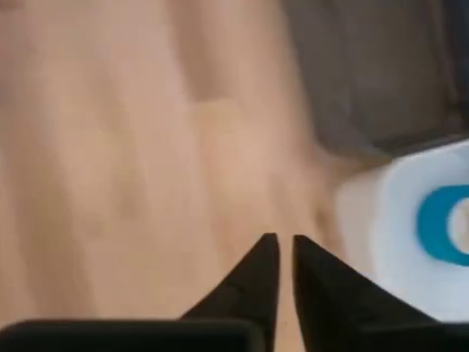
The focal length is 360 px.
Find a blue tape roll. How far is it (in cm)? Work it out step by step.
Position in the image: (440, 203)
Opposite edges: (462, 185), (462, 265)
Size in the image = 265 − 185 = 80 px
Real size ≈ 6.0 cm
Distance from the camera = focal length × real size ÷ size in the image = 360 × 6.0 ÷ 80 = 27.0 cm
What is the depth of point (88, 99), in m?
0.246
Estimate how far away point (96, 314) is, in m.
0.244
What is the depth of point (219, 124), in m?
0.261
